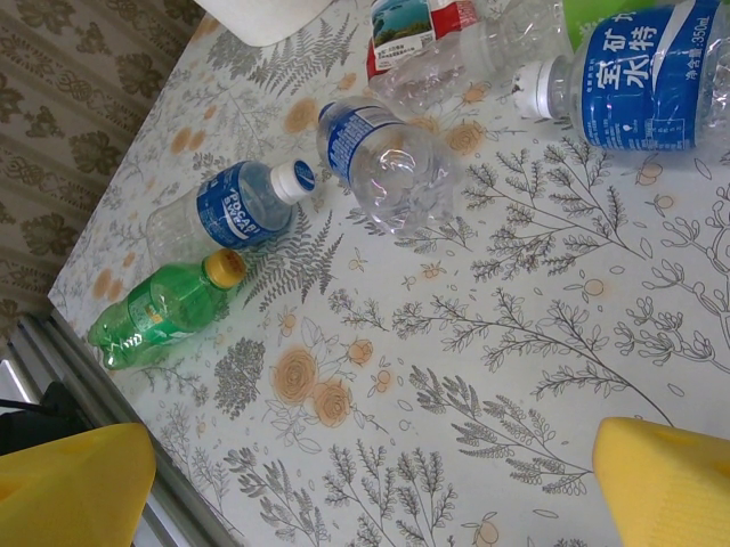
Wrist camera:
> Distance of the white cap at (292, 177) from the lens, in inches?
13.1 inches
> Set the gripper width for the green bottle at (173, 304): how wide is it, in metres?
0.057 metres
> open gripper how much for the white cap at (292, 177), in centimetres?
3.3 centimetres
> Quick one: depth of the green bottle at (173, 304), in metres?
0.353 metres
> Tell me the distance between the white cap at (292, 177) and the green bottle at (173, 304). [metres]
0.139 metres
